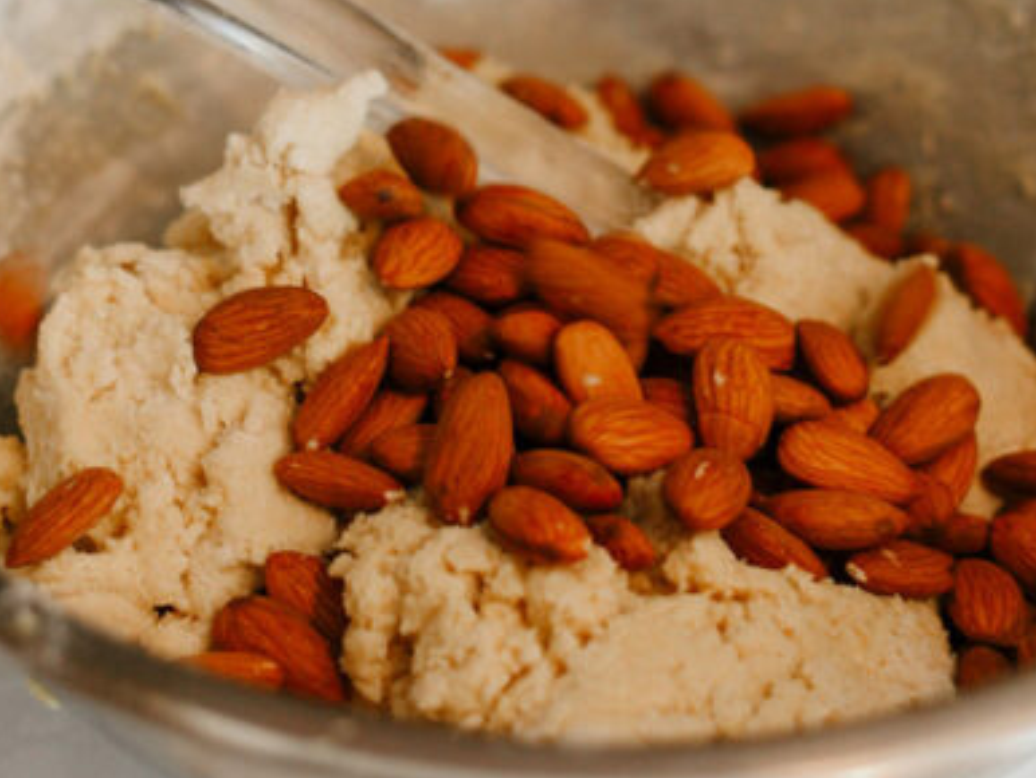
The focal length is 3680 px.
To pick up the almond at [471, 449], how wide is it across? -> 1.2 cm
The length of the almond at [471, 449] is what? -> 2.3 cm
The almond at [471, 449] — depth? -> 55.4 cm
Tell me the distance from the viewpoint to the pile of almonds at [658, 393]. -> 57.6 cm
